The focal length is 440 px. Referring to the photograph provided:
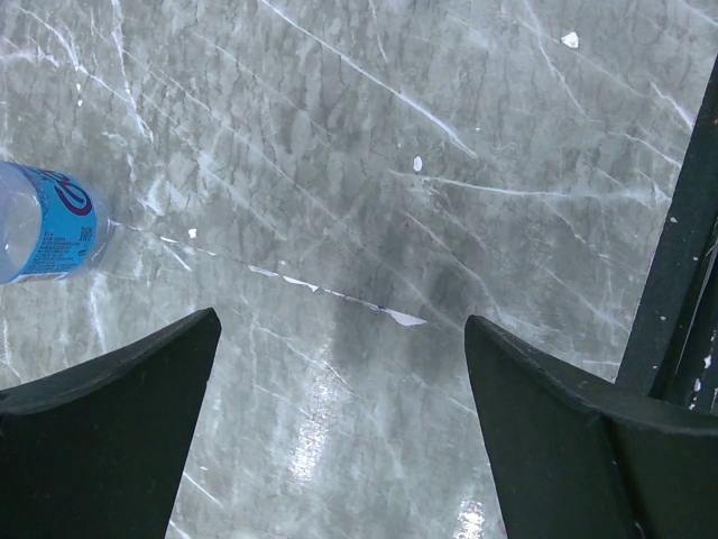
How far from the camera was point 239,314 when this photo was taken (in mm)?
264

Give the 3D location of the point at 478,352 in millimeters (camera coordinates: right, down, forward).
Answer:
(37, 25, 135)

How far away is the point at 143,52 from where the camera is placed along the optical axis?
28.2 centimetres

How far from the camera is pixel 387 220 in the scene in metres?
0.25

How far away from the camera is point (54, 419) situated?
7.0cm

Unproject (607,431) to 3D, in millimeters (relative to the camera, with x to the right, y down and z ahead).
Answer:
(39, 25, 67)

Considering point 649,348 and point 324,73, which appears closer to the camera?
point 649,348

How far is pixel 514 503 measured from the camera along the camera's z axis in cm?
10.7

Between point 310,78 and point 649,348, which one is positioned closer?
point 649,348

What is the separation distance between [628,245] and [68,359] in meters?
0.34

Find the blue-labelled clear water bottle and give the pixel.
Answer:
(45, 219)

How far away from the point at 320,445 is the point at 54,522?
0.19 meters

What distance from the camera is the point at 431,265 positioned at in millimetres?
247

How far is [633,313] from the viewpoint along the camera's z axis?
22.9cm

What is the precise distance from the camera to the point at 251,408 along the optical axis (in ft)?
0.86

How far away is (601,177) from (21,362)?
37.4 cm
